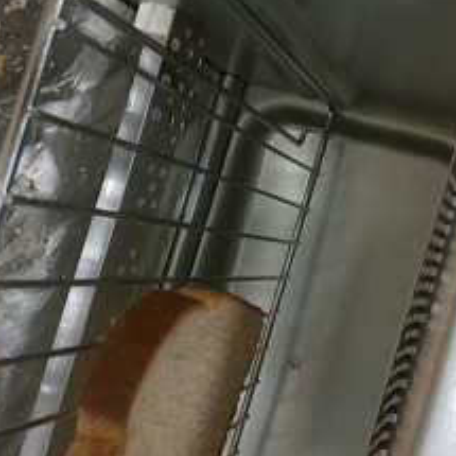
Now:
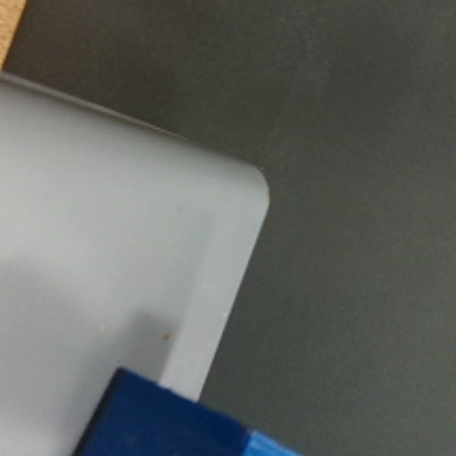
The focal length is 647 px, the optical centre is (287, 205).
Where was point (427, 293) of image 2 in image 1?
out of view
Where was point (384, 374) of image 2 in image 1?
out of view
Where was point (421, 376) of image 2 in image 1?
out of view
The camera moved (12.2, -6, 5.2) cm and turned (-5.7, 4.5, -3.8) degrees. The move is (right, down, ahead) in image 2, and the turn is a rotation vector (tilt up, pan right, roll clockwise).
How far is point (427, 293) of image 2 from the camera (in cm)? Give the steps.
In image 1: out of view, so can't triangulate
Depth by eye ≈ 37.8 cm
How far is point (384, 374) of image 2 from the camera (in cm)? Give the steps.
In image 1: out of view, so can't triangulate
Depth by eye ≈ 38.2 cm
